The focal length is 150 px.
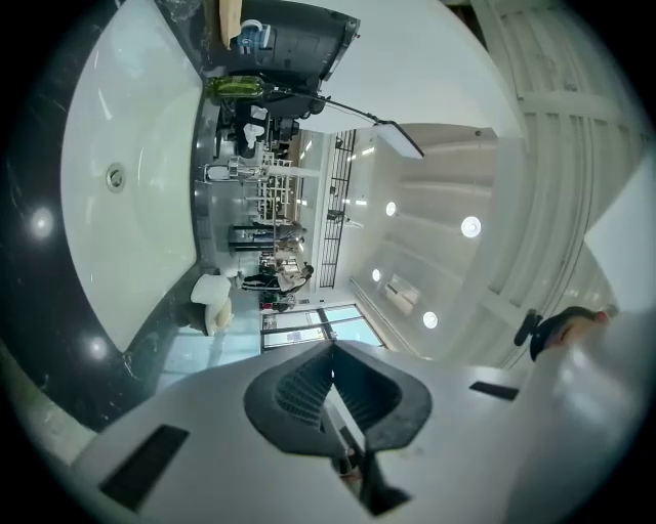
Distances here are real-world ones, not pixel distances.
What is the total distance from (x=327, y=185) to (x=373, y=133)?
283.8cm

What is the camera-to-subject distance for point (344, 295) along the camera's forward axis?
7.533m

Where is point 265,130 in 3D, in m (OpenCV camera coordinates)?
(-0.573, -1.187, 1.056)

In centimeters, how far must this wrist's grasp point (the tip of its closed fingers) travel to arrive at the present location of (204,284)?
38.5

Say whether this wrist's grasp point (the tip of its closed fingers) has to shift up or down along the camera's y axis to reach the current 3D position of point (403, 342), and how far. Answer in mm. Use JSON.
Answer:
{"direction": "down", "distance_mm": 2577}

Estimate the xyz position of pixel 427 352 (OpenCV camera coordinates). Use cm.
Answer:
(131.5, 120.3, 172.8)

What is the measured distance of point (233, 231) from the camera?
257.5 centimetres

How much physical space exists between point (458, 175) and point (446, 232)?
194.0 cm

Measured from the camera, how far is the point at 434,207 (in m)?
4.669

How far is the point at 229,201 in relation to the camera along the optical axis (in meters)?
2.226

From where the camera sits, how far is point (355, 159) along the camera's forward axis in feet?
17.963

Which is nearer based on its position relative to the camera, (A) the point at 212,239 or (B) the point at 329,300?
(A) the point at 212,239

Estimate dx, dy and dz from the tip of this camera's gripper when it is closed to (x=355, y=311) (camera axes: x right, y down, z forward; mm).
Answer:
(1102, 2122, 6722)

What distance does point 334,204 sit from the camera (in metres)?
6.245

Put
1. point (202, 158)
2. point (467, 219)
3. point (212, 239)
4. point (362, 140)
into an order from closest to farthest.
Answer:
1. point (202, 158)
2. point (212, 239)
3. point (467, 219)
4. point (362, 140)

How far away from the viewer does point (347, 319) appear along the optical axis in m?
6.357

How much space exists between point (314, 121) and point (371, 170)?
338.0 centimetres

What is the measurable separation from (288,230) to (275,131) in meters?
2.592

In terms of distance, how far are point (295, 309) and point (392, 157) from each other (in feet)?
24.720

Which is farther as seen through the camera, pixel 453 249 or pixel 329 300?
pixel 329 300

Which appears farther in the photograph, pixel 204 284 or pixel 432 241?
pixel 432 241

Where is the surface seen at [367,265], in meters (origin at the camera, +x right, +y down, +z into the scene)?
(1.844, 0.075, 7.650)

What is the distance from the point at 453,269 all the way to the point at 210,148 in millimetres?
5638

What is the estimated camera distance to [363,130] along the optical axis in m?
4.867

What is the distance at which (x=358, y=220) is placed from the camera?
6.624 m

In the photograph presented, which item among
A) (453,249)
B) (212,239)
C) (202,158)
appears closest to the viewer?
(202,158)

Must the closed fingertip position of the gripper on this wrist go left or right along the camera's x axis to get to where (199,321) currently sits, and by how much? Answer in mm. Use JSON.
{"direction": "left", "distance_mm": 345}
